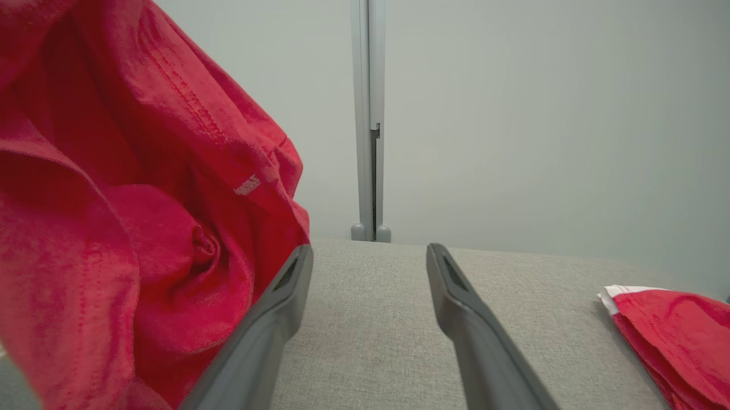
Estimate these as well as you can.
Range to the spot at [331, 269]?
Answer:
13.9 inches.
Range to the spot at [308, 183]?
Answer:
29.5 inches.
Range to the spot at [513, 29]?
Answer:
20.9 inches.
